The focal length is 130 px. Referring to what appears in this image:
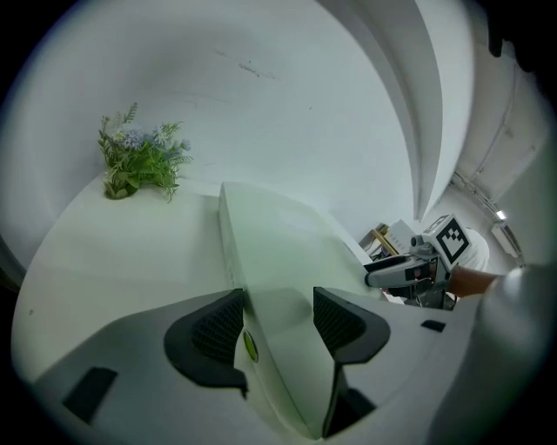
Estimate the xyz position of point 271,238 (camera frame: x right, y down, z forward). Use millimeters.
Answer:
(-8, 18, 150)

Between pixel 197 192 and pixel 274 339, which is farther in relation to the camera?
pixel 197 192

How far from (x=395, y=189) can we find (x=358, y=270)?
1.05m

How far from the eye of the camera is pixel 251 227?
0.15 meters

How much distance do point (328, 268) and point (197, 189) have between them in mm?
303

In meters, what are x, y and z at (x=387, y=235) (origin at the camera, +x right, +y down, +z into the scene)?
(1.072, 0.123, 1.073)

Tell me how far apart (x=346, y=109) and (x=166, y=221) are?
533 mm

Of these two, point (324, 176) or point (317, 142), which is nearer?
point (317, 142)

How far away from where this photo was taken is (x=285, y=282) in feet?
0.40

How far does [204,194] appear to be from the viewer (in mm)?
268

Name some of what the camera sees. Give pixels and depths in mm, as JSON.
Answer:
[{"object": "pale green board", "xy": [280, 248], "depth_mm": 146}]

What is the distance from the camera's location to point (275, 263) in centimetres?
12.9

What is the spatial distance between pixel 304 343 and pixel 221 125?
0.38 m

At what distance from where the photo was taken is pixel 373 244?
1.53m

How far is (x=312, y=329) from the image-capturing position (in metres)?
0.10

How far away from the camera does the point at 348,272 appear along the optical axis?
177mm

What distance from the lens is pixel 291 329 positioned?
9.4 cm

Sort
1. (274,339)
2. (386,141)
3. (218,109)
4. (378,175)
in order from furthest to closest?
(378,175) > (386,141) > (218,109) > (274,339)
